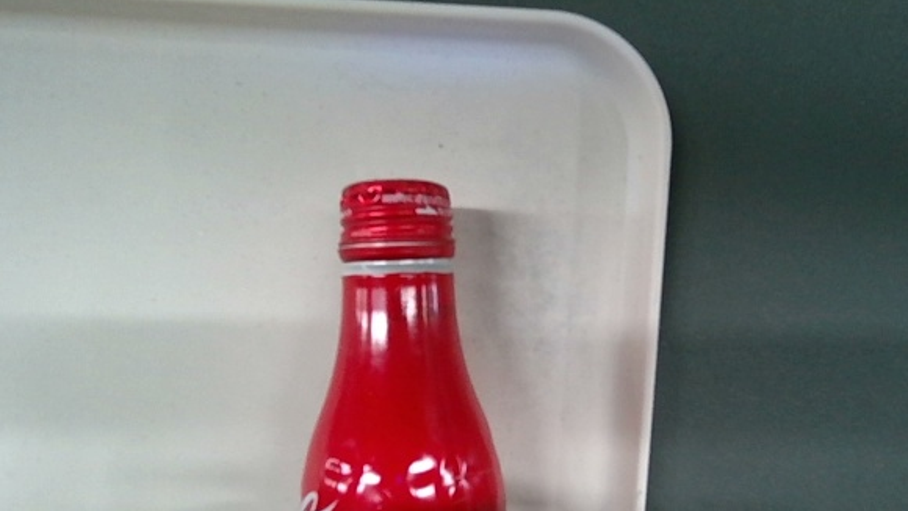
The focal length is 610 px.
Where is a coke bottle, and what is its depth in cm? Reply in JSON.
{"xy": [406, 480], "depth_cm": 13.6}
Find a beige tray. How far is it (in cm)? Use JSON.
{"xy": [141, 198], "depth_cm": 18.1}
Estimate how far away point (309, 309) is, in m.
0.185
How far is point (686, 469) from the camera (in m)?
0.194
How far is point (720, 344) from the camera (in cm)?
19.1
